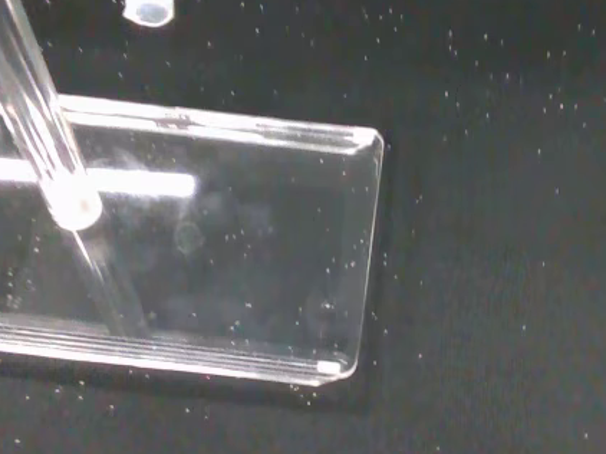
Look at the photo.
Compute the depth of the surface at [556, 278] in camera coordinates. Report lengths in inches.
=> Somewhere near 11.4 inches.
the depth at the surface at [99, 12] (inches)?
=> Its depth is about 14.0 inches.
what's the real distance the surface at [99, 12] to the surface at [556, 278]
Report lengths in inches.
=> About 8.1 inches.
